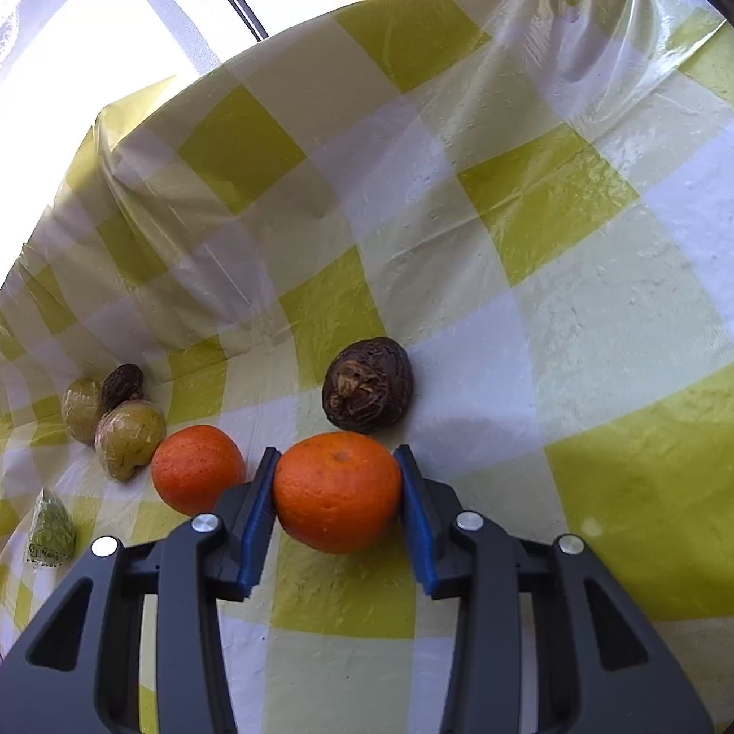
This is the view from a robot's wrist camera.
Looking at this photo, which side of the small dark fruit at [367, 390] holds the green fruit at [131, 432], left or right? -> left
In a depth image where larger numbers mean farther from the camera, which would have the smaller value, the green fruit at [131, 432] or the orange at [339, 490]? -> the orange
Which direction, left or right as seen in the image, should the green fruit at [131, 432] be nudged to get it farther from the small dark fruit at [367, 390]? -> left
